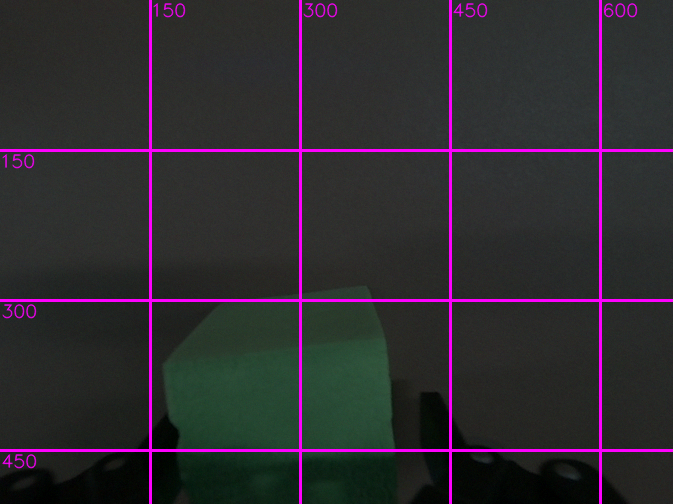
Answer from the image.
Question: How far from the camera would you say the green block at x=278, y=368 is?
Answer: 111 millimetres, roughly.

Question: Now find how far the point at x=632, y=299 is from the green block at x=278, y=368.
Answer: Best guess: 146 millimetres.

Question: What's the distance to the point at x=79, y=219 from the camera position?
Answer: Roughly 166 millimetres.

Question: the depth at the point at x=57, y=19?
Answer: Roughly 157 millimetres from the viewpoint.

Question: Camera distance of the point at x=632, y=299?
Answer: The point at x=632, y=299 sits about 164 millimetres away.

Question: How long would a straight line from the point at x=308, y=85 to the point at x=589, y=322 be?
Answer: The distance is about 148 millimetres.

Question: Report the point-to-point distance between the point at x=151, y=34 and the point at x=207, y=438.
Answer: Best guess: 148 millimetres.

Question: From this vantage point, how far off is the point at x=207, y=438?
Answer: I'd estimate 114 millimetres.

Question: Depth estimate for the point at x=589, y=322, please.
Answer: Its depth is about 166 millimetres.

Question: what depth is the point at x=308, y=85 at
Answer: Roughly 157 millimetres from the viewpoint.

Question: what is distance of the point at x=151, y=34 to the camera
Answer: The point at x=151, y=34 sits about 156 millimetres away.

